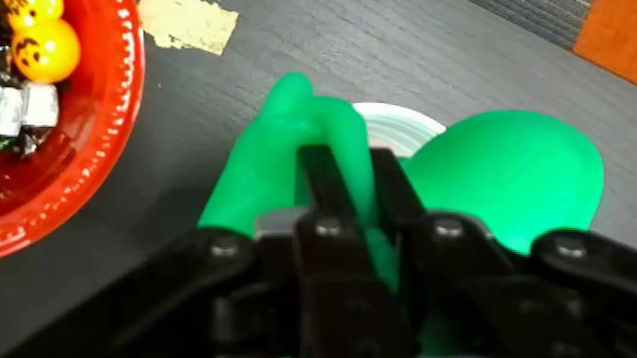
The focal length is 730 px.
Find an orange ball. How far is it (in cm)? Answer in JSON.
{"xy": [46, 45], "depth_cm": 32.8}
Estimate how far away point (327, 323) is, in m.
0.095
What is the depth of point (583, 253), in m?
0.117
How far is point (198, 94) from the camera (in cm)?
37.4
